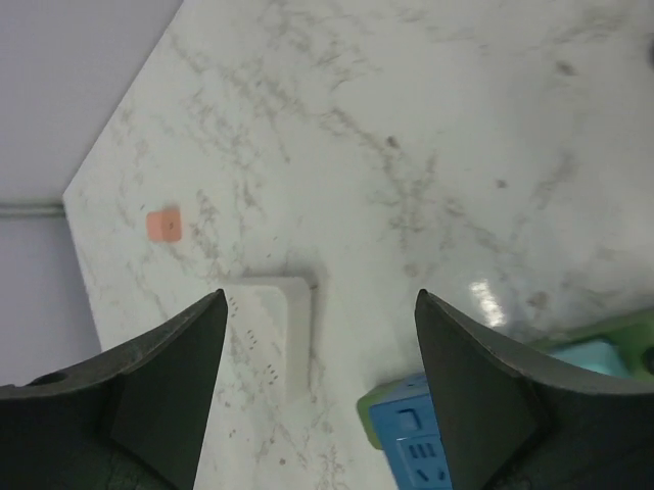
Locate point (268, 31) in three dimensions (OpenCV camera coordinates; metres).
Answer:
(-0.059, -0.223, 0.412)

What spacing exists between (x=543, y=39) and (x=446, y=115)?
0.251 feet

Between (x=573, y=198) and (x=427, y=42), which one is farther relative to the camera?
(x=427, y=42)

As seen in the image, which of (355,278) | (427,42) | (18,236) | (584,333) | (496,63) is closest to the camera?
(584,333)

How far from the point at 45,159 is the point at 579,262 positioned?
0.801 metres

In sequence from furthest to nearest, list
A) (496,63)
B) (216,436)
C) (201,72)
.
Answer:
(216,436), (201,72), (496,63)

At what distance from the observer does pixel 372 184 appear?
1.147ft

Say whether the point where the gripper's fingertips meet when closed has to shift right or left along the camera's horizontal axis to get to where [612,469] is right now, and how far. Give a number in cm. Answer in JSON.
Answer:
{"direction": "right", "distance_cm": 4.1}

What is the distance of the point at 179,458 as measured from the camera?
102mm

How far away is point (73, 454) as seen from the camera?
6.1 cm

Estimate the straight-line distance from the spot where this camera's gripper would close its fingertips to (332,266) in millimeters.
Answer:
236

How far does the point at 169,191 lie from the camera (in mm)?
554

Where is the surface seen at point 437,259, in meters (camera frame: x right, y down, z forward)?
(0.089, 0.011, 0.317)

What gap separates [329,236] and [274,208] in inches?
3.10

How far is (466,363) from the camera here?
97 millimetres

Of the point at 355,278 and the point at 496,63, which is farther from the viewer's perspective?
the point at 355,278

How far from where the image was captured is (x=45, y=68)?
0.522 metres

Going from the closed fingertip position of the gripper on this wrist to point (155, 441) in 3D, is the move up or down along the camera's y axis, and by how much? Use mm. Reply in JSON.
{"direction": "down", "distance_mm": 23}

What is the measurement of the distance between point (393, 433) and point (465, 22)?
11.38 inches

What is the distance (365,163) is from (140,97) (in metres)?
0.410

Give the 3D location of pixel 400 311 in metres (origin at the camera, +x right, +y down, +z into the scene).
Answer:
(0.064, 0.057, 0.342)

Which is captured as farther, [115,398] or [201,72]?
[201,72]

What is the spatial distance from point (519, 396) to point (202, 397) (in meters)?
0.089

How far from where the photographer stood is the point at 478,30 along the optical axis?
28.3cm

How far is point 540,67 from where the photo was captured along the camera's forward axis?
0.261 metres

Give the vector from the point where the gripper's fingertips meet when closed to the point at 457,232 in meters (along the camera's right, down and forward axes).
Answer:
(0.103, -0.031, 0.156)

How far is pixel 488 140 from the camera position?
28.5 cm
